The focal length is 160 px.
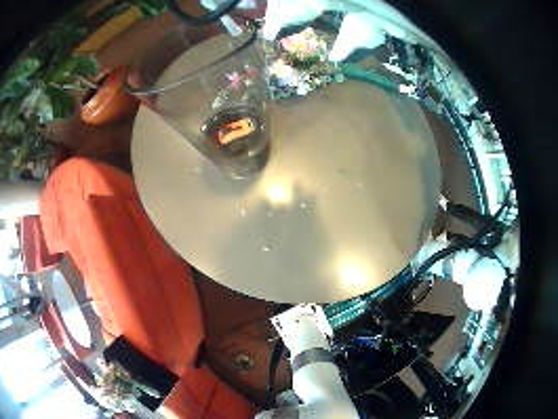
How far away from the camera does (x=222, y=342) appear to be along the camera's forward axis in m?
0.932

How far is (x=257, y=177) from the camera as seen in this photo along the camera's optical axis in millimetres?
324

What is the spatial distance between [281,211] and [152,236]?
0.828 m

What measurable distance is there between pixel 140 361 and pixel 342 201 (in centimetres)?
98.9

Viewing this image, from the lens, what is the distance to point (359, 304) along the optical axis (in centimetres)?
38.9

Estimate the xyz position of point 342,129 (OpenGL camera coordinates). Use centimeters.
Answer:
(14.8, 18.3, -34.7)

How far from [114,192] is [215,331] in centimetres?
126.0

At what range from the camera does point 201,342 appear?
89.0 cm

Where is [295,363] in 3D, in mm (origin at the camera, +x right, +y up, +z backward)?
(56, -297, -225)

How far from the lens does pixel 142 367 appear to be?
27.4cm

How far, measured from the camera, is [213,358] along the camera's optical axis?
903mm

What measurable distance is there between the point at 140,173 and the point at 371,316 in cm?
76.7

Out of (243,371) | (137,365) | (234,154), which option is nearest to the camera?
(234,154)

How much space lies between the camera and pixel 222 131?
0.155 m

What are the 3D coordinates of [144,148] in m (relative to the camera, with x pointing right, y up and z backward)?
(-0.331, 0.183, -0.310)

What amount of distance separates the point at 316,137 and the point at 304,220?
0.587 feet

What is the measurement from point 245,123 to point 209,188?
0.193 m

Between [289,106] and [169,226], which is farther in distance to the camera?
[289,106]

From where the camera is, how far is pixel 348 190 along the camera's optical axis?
33.6 centimetres

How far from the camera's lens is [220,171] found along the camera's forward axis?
0.319 meters

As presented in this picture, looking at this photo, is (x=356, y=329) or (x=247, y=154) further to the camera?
(x=356, y=329)

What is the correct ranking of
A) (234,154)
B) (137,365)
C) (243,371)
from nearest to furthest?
1. (234,154)
2. (137,365)
3. (243,371)

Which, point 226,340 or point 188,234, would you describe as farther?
point 226,340
